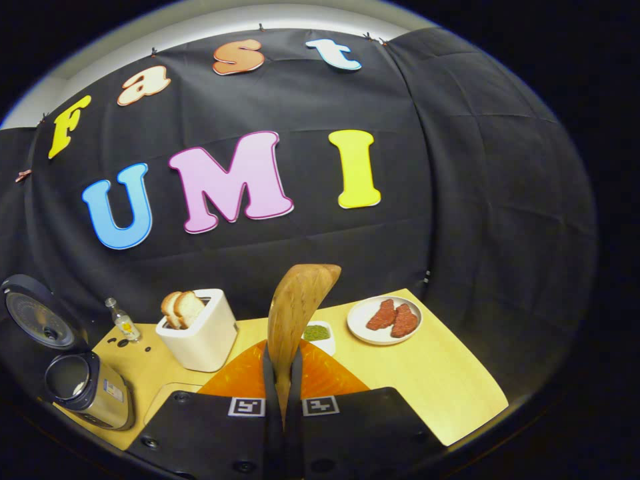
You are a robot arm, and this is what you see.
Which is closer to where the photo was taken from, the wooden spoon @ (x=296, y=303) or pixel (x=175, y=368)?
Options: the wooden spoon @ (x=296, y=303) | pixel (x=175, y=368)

the wooden spoon @ (x=296, y=303)

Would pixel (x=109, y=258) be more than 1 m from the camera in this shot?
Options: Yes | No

No

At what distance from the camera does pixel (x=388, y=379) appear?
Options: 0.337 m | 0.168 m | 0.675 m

0.337 m

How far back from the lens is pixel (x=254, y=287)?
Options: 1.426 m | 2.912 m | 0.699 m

0.699 m

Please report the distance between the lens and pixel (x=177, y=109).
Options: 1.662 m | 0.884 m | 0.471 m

0.471 m

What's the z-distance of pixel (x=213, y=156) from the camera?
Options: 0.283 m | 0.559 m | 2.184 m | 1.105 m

0.559 m

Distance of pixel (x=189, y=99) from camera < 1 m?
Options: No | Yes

Yes

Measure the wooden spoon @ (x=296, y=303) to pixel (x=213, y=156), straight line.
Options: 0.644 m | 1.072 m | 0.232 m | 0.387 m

0.644 m

